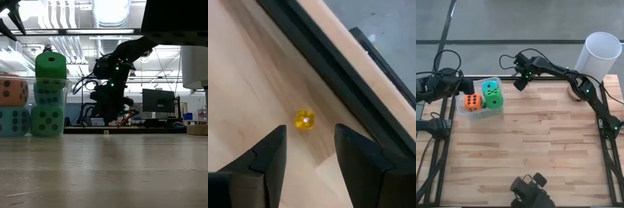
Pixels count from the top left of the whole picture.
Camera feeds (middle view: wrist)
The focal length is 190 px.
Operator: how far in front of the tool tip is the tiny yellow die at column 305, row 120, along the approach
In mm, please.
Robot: 37 mm
